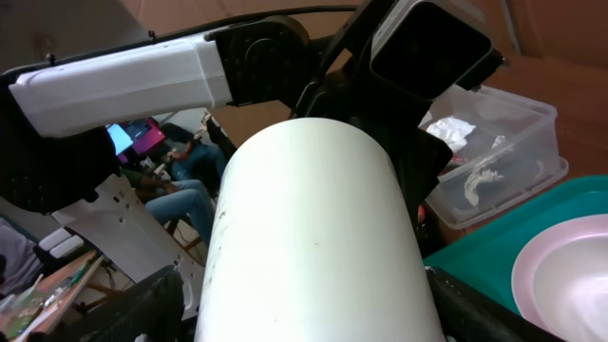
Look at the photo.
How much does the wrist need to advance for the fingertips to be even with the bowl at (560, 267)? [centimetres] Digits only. 19.0
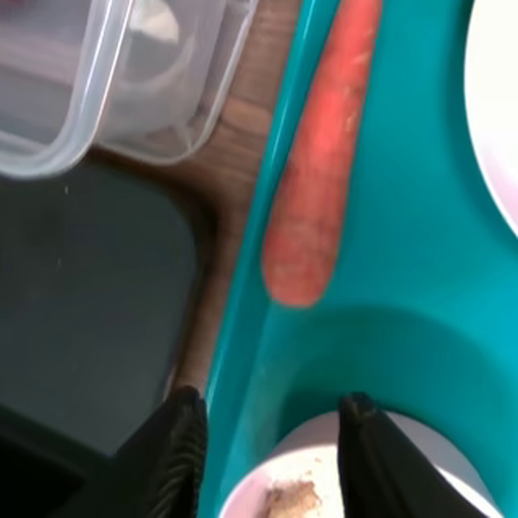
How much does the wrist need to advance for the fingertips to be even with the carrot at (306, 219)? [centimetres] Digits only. 10.4
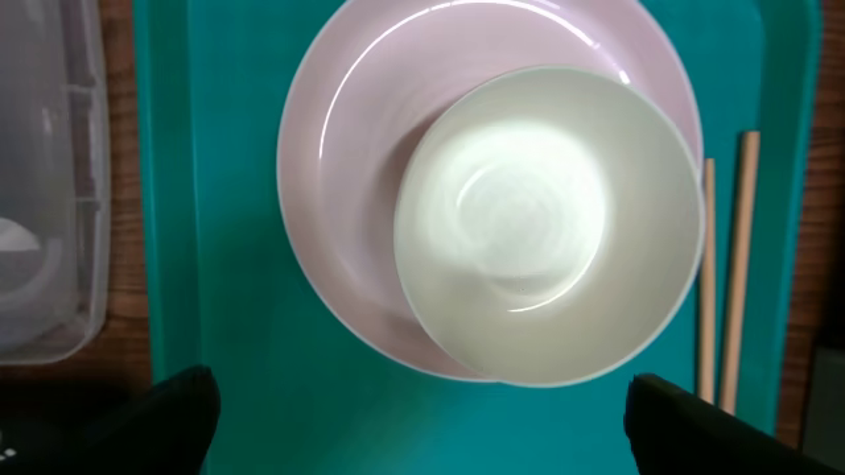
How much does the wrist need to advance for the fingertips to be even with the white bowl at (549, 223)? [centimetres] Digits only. 11.5
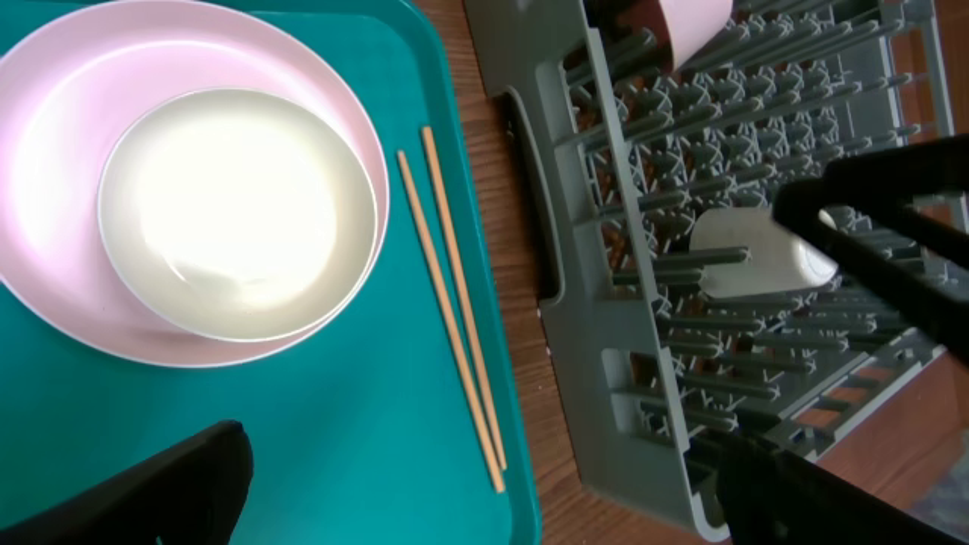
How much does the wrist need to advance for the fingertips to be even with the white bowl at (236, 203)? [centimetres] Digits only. 18.4
